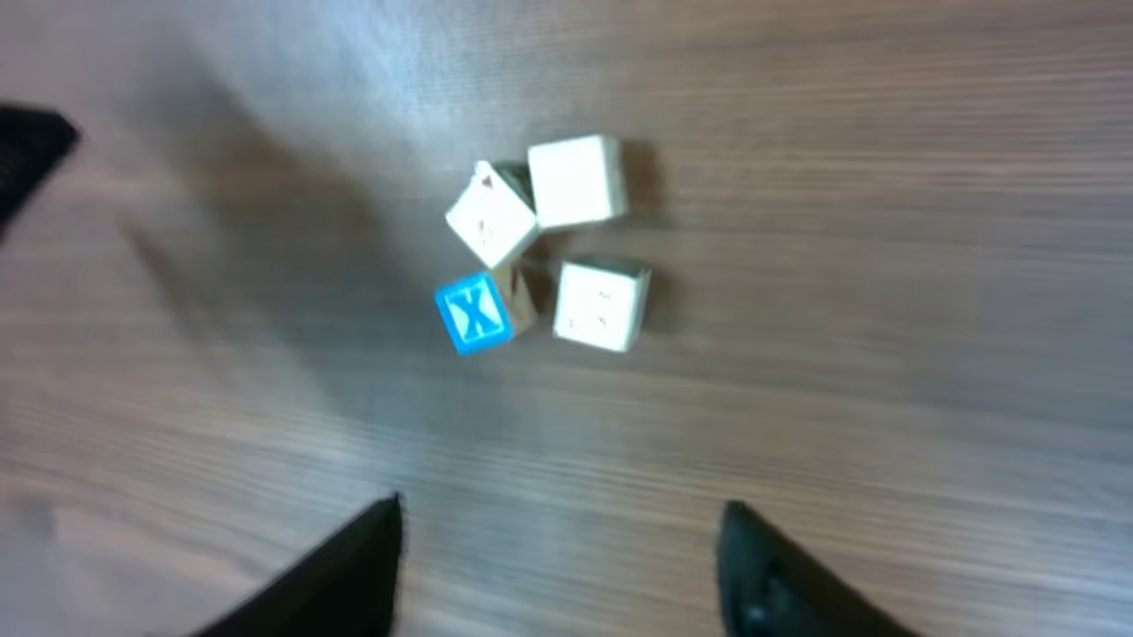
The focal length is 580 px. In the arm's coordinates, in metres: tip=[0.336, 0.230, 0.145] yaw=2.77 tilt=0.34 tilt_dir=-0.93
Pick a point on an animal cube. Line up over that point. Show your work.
Animal cube: pixel (604, 283)
Spot straight below the gripper: (672, 312)
Offset right in the picture ≈ -0.023 m
Offset up in the picture ≈ 0.017 m
Picture right, in the arm's axes = (cos(yaw), sin(yaw)) = (cos(2.77), sin(2.77)) = (-0.932, 0.363)
Picture up, in the arm's axes = (-sin(yaw), cos(yaw)) = (-0.363, -0.932)
Move = offset right × picture right + offset up × picture up = -0.023 × (-0.932, 0.363) + 0.017 × (-0.363, -0.932) = (0.015, -0.024) m
Goal = tip + move = (0.336, 0.230) + (0.015, -0.024) = (0.351, 0.206) m
Length of the move = √(0.015² + (-0.024)²) = 0.028 m
Lined up before moving (within 0.02 m)? 0.028 ≥ 0.02, so no
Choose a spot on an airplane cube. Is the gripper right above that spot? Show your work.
Airplane cube: pixel (576, 165)
Spot straight below the gripper: (672, 312)
Offset right in the picture ≈ -0.034 m
Offset up in the picture ≈ 0.060 m
Picture right, in the arm's axes = (cos(yaw), sin(yaw)) = (cos(2.77), sin(2.77)) = (-0.932, 0.363)
Picture up, in the arm's axes = (-sin(yaw), cos(yaw)) = (-0.363, -0.932)
Move = offset right × picture right + offset up × picture up = -0.034 × (-0.932, 0.363) + 0.060 × (-0.363, -0.932) = (0.010, -0.068) m
Goal = tip + move = (0.336, 0.230) + (0.010, -0.068) = (0.346, 0.162) m
Length of the move = √(0.010² + (-0.068)²) = 0.069 m
Lined up (within 0.02 m)? 0.069 ≥ 0.02, so no
